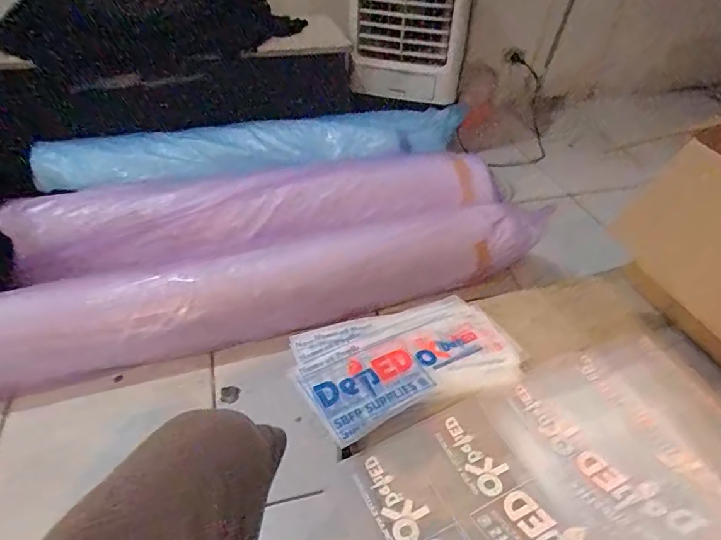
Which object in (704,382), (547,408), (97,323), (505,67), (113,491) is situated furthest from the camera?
(505,67)

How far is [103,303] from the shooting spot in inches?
39.29

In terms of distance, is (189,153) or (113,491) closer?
(113,491)

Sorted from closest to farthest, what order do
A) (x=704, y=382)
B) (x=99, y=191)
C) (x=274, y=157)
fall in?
(x=704, y=382) < (x=99, y=191) < (x=274, y=157)

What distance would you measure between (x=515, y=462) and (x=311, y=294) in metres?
0.64

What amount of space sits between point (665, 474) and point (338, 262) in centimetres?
73.2

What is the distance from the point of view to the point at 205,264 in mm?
1106

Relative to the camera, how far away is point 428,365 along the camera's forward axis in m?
0.61

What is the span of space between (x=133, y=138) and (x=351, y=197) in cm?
57.1

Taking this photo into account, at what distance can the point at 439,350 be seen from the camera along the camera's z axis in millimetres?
635

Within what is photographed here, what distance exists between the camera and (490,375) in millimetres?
616

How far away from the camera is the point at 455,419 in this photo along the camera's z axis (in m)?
0.57

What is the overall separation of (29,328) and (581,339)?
0.96 meters

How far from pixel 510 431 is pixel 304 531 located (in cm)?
45.1

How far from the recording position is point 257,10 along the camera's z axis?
4.770ft

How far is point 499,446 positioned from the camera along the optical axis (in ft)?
1.84

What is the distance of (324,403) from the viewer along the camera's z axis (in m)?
0.56

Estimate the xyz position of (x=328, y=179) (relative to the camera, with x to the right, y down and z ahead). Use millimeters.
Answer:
(-88, -251, 1402)

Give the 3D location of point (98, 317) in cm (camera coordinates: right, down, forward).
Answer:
(-51.1, 9.3, 98.5)

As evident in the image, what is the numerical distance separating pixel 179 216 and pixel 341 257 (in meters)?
0.40

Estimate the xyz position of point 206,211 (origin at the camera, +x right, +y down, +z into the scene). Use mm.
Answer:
(-373, -143, 1223)
